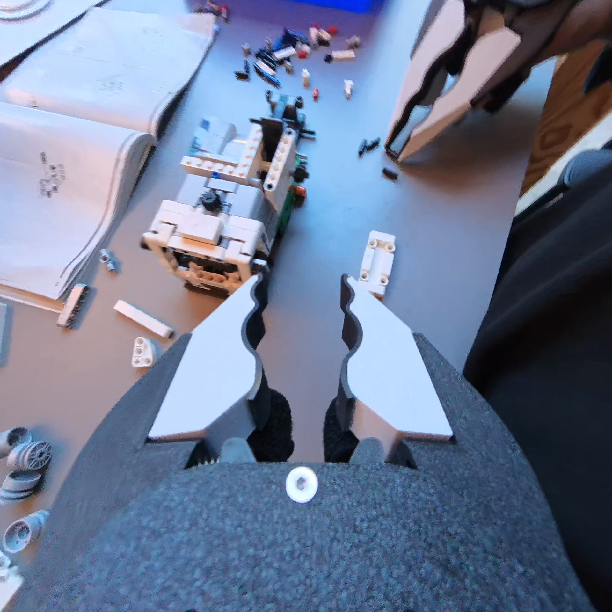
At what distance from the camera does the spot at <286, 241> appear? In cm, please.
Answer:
The z-distance from the camera to the spot at <286, 241> is 23.5 cm.
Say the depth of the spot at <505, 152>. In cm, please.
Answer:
Seen from the camera, the spot at <505, 152> lies at a depth of 25.5 cm.
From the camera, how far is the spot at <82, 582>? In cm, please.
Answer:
The spot at <82, 582> appears at a camera distance of 3.9 cm.
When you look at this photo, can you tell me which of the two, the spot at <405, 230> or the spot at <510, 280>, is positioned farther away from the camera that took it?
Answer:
As for the spot at <405, 230> and the spot at <510, 280>, the farther away is the spot at <405, 230>.
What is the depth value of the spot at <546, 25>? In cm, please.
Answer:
Relative to the camera, the spot at <546, 25> sits at a depth of 17.0 cm.
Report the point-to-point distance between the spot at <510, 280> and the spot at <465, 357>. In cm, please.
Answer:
The spot at <465, 357> lies at a distance from the spot at <510, 280> of about 6.7 cm.
